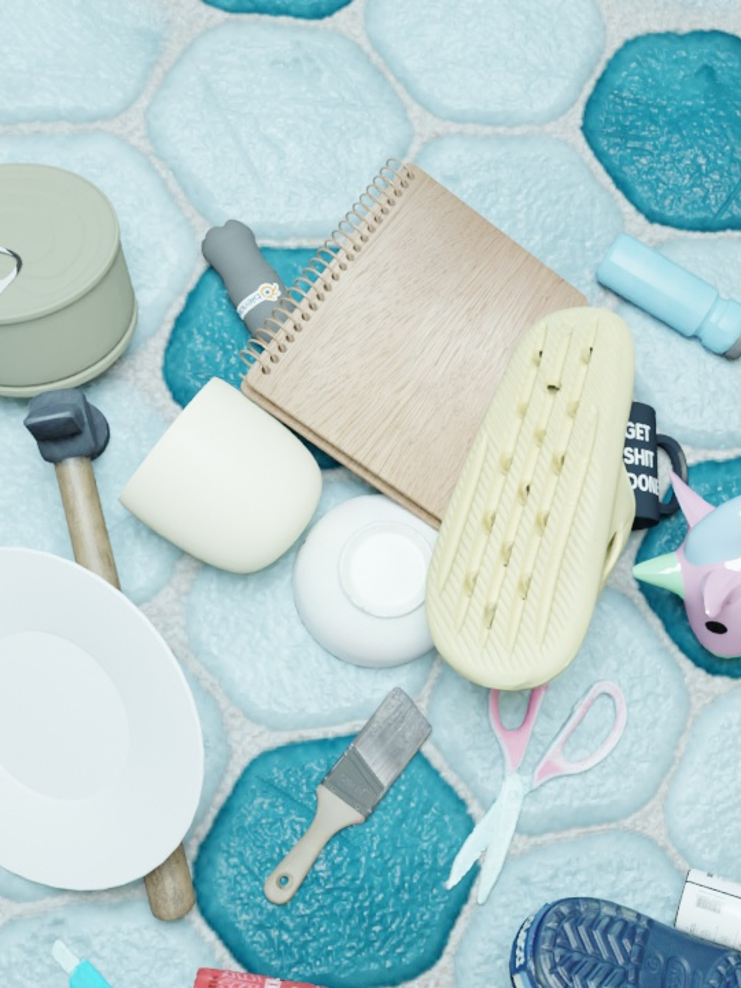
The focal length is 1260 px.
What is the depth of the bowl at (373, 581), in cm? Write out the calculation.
Opposite edges: (364, 495), (364, 667)
True span across the view: about 11.0 cm
Span in the image = 667 - 495 = 172 px
Depth = focal length * true span / span in the image = 1260 * 11.0 / 172 = 80.6 cm
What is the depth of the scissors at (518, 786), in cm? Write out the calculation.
Opposite edges: (532, 690), (482, 904)
True span across the view: about 14.4 cm
Span in the image = sqrt((532 - 482)^2 + (904 - 690)^2) = 220 px
Depth = focal length * true span / span in the image = 1260 * 14.4 / 220 = 82.5 cm
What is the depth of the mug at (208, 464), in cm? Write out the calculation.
Opposite edges: (162, 434), (299, 539)
True span across the view: about 10.7 cm
Span in the image = sqrt((299 - 162)^2 + (539 - 434)^2) = 173 px
Depth = focal length * true span / span in the image = 1260 * 10.7 / 173 = 77.9 cm
